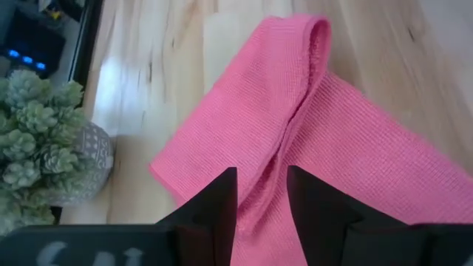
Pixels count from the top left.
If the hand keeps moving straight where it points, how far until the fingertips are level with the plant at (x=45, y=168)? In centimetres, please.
6.3 cm along the approach axis.

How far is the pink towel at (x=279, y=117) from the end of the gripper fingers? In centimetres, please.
That's about 5.8 cm.

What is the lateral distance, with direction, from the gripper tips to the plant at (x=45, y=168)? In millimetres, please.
I'd say 157 mm left.

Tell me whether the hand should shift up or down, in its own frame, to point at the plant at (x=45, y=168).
It's down in the gripper's frame.

